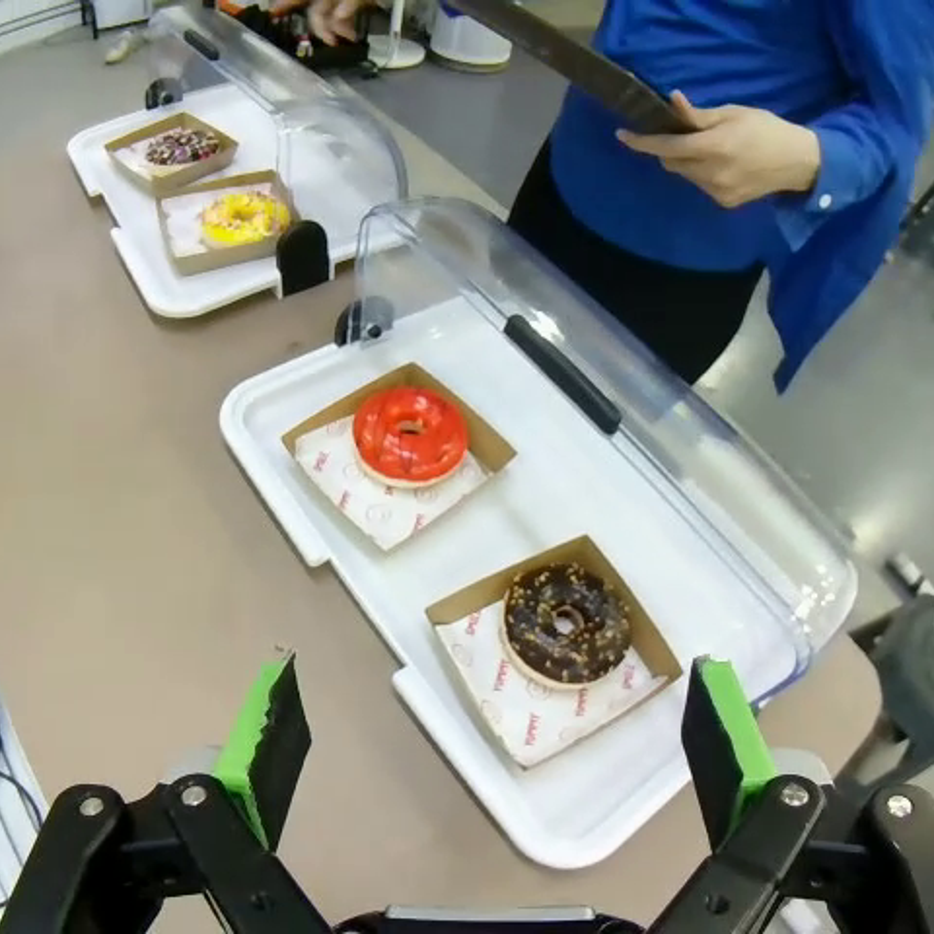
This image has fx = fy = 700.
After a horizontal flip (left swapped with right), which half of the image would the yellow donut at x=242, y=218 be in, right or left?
right
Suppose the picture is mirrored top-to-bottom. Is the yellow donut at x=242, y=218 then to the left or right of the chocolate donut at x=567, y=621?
left
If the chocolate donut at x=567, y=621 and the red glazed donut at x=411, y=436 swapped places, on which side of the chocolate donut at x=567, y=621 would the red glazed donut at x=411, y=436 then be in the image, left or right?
right
